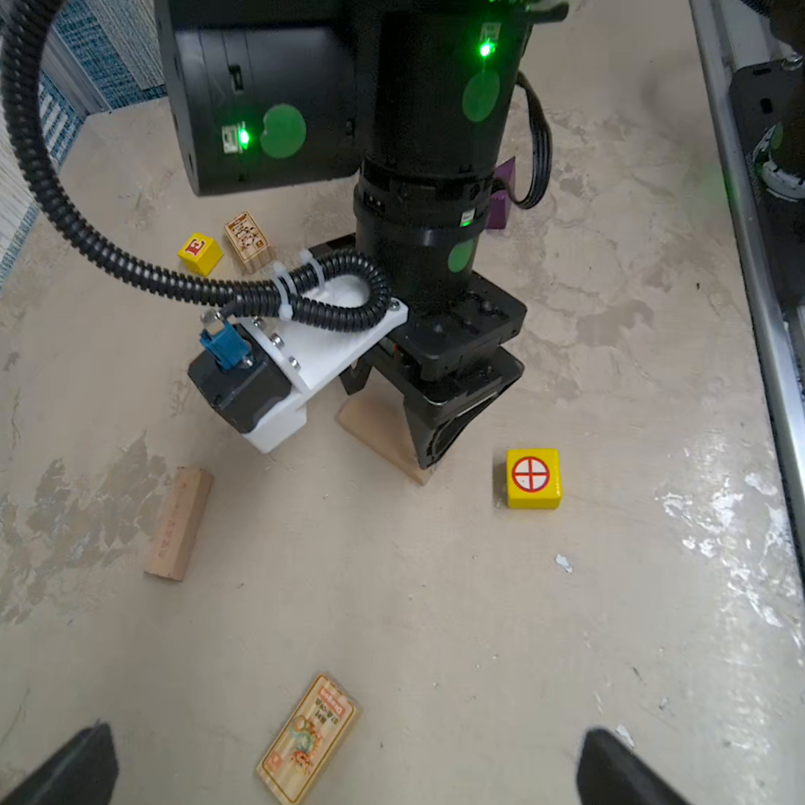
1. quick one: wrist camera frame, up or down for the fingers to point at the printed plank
Nudge it down.
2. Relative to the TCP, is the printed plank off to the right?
Nope.
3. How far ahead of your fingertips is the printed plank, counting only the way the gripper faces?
I'd say 4.3 inches.
